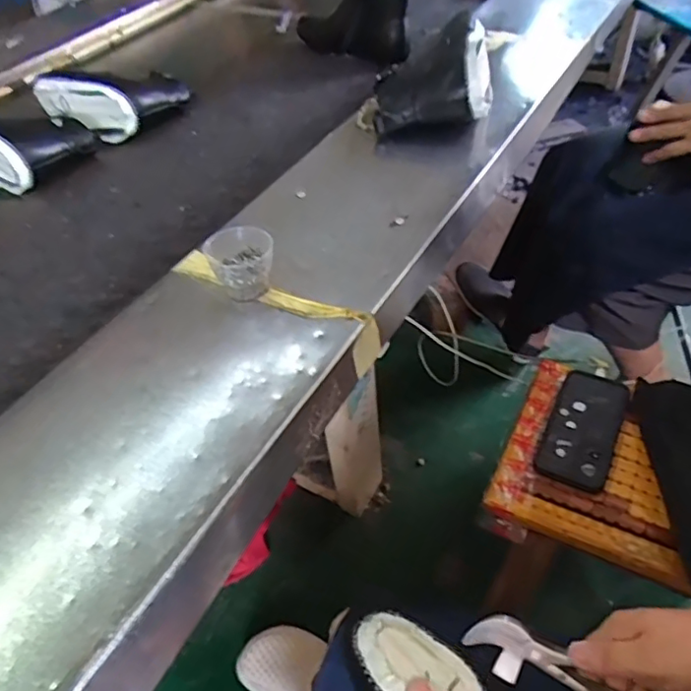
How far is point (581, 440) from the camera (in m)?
0.71
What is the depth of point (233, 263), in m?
0.55
